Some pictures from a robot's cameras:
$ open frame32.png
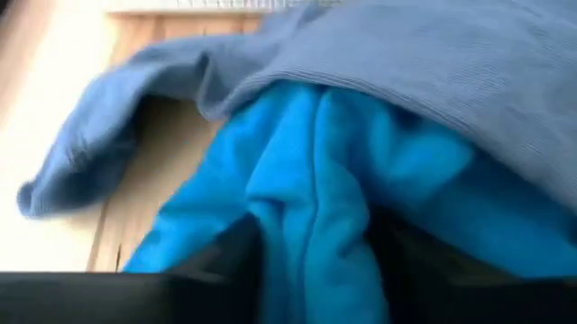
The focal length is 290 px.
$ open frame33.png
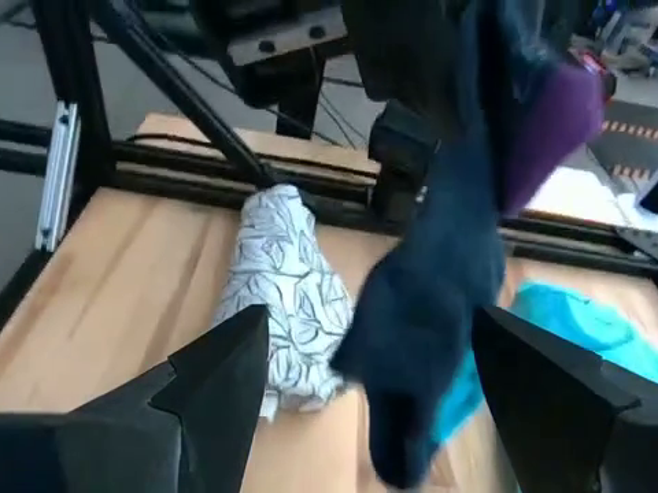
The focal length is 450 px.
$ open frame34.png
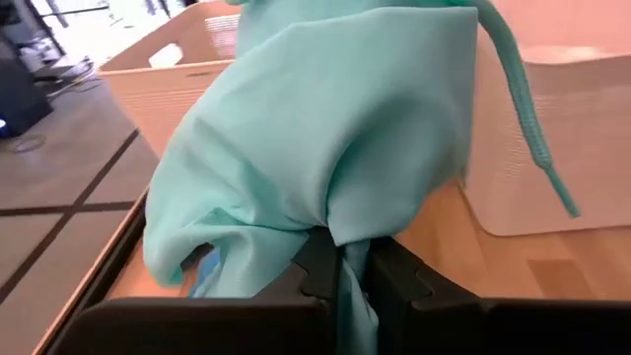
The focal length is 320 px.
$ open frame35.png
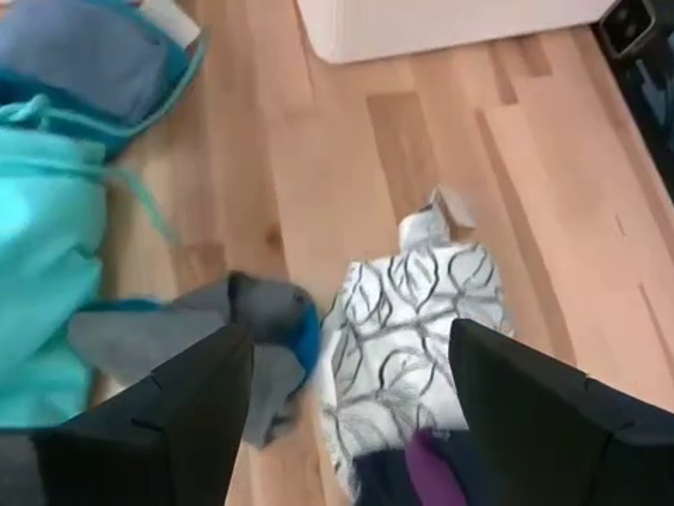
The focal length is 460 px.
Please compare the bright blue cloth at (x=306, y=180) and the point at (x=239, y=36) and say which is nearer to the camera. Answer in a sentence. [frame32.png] Weighing the bright blue cloth at (x=306, y=180) against the point at (x=239, y=36) for camera distance, the nearer is the bright blue cloth at (x=306, y=180).
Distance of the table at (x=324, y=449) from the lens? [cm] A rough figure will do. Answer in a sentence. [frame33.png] The camera sees the table at (x=324, y=449) at a depth of 36cm.
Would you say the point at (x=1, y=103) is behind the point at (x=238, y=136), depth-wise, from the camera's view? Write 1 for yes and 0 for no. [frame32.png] 1
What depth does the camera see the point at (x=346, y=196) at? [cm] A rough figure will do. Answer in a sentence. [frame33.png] The point at (x=346, y=196) sits 58cm from the camera.
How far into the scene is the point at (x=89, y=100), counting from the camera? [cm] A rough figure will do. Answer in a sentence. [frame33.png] The depth of the point at (x=89, y=100) is 45cm.
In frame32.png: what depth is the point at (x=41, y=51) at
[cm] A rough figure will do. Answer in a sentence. Seen from the camera, the point at (x=41, y=51) lies at a depth of 14cm.
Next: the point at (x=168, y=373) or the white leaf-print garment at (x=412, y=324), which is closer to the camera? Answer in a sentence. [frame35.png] Measured from the camera, the closer of the point at (x=168, y=373) and the white leaf-print garment at (x=412, y=324) is the point at (x=168, y=373).
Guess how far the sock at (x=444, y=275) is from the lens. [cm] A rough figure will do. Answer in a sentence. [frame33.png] The camera sees the sock at (x=444, y=275) at a depth of 11cm.
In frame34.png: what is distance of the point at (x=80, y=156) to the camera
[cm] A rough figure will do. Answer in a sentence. The point at (x=80, y=156) has a depth from the camera of 240cm.
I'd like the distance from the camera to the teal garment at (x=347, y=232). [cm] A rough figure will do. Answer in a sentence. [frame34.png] The camera is separated from the teal garment at (x=347, y=232) by 9cm.
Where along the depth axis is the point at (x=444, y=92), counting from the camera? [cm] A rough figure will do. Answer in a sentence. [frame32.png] Along the camera's viewing axis, the point at (x=444, y=92) is 8cm out.
